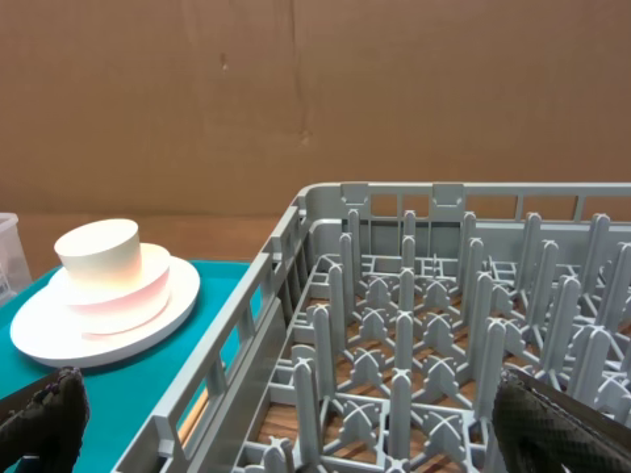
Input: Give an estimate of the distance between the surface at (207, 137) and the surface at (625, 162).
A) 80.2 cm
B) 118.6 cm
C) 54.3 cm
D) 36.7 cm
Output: C
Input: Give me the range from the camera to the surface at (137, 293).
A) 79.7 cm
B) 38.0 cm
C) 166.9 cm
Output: B
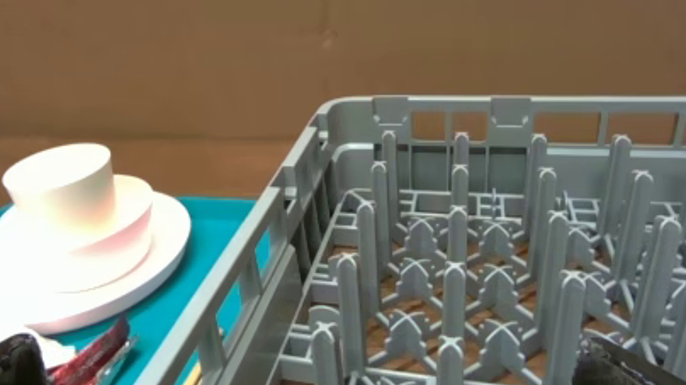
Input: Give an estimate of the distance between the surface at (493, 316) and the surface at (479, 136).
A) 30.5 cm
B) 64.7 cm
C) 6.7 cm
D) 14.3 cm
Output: D
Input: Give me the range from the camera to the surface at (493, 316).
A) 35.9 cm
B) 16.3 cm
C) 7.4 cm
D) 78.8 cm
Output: A
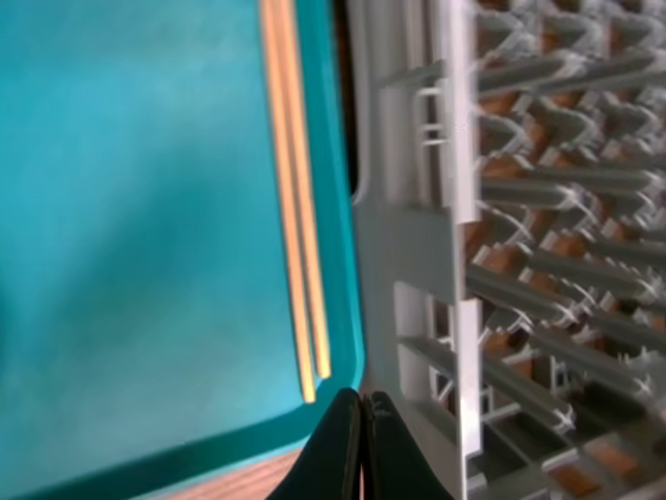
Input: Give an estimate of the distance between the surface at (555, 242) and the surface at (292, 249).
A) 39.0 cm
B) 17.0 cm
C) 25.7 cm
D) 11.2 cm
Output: B
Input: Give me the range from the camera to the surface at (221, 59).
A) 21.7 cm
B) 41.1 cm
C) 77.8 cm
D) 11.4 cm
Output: A
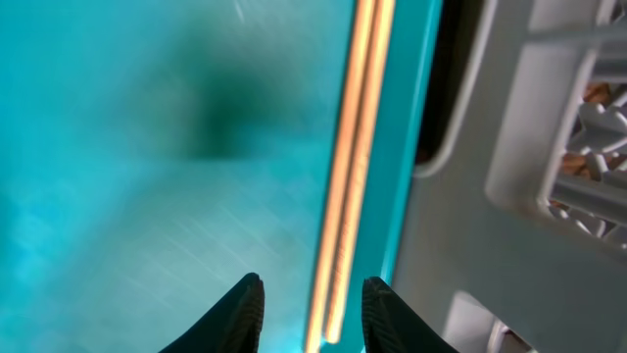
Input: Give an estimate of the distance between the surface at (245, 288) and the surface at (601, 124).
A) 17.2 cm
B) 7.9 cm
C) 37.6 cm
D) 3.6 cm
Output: A
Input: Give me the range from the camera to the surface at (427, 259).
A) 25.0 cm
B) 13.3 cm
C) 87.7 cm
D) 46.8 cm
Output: B
